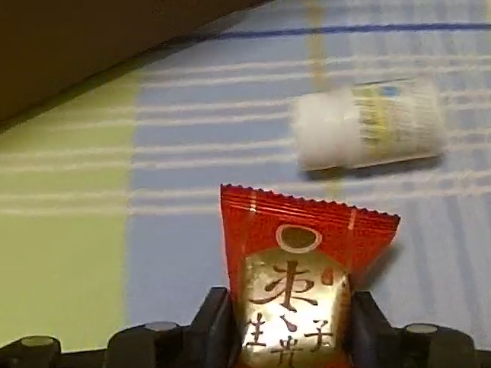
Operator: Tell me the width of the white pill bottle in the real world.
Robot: 2.6 cm
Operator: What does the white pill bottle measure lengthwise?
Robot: 4.8 cm
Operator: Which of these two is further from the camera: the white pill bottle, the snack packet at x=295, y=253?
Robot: the white pill bottle
